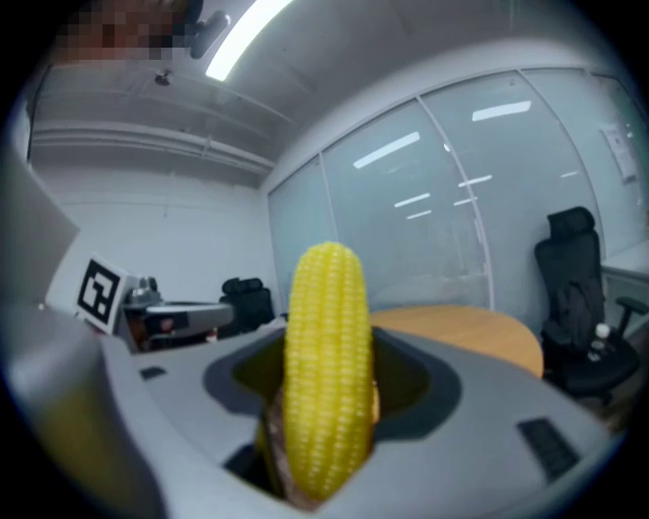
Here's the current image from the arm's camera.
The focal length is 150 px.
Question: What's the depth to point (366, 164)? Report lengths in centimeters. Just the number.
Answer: 117.0

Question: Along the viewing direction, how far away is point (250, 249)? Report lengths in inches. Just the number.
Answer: 78.2

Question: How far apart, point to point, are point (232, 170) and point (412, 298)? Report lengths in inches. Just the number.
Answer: 113.9

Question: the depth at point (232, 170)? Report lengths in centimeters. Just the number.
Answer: 203.4

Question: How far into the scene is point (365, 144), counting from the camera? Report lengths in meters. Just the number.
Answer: 1.157

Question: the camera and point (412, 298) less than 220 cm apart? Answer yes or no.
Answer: Yes.

